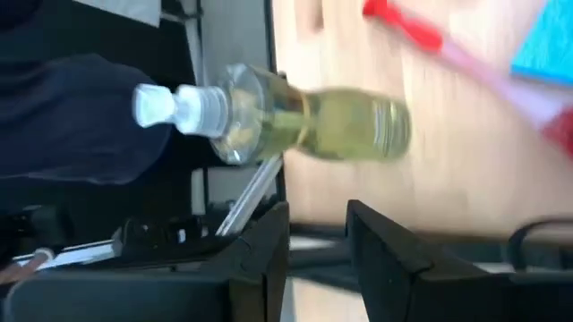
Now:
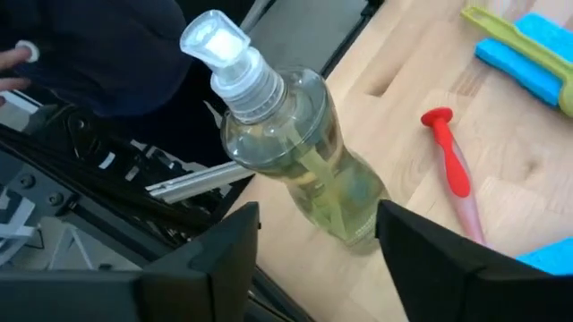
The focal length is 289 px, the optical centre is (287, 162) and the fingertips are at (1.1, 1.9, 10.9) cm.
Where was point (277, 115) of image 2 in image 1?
[235, 114]
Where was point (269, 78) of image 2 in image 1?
[209, 97]
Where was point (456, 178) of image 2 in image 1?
[424, 36]
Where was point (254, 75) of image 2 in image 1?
[198, 104]
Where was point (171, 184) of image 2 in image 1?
[231, 217]
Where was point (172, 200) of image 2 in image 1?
[240, 227]
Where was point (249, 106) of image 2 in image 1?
[213, 124]
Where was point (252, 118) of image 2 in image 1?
[222, 129]
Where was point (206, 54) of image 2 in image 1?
[156, 117]
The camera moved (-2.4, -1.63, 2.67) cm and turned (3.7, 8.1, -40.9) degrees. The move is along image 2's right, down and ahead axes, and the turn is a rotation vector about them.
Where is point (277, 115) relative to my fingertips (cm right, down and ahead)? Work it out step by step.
In image 1: (235, 114)
Lens distortion: small
Corrected for the turn = (235, 114) rotated by (-3.7, -8.1, 40.9) degrees = (235, 94)
Shift in x = 235 - 277 = -42 px
Pixels from centre = 235 - 287 = -52 px
Depth = (focal length · move right - pixels from centre · move ahead) / shift = (289 · (-2.4) - (-52) · 2.67) / (-42) = (-693.6 - (-138.84)) / (-42) = -554.76 / (-42) = 13.2 cm
Right of the camera = (x - centre x) · depth / focal length = (277 - 287) · 13.2 / 289 = -0.5 cm
Down from the camera = (y - centre y) · depth / focal length = (115 - 162) · 13.2 / 289 = -2.1 cm
Offset = (right, down, depth) - fingertips = (-0.5, -2.1, 13.2) - (1.1, 1.9, 10.9) = (-1.6, -4.0, 2.3) cm
Between the fingers? no
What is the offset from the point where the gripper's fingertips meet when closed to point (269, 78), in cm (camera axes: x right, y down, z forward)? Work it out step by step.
In image 1: (209, 97)
Lens distortion: small
Corrected for the turn = (209, 97) rotated by (-3.7, -8.1, 40.9) degrees = (226, 63)
Shift in x = 226 - 269 = -43 px
Pixels from centre = 226 - 287 = -61 px
Depth = (focal length · move right - pixels from centre · move ahead) / shift = (289 · (-2.4) - (-61) · 2.67) / (-43) = (-693.6 - (-162.87)) / (-43) = -530.73 / (-43) = 12.3 cm
Right of the camera = (x - centre x) · depth / focal length = (269 - 287) · 12.3 / 289 = -0.8 cm
Down from the camera = (y - centre y) · depth / focal length = (78 - 162) · 12.3 / 289 = -3.6 cm
Offset = (right, down, depth) - fingertips = (-0.8, -3.6, 12.3) - (1.1, 1.9, 10.9) = (-1.9, -5.5, 1.4) cm
Between the fingers? no
